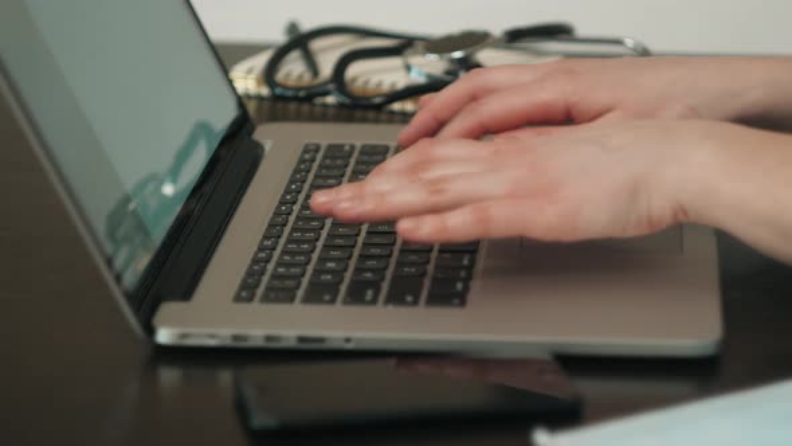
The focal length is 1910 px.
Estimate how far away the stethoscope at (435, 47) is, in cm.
116.7
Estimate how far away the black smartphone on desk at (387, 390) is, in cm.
78.2
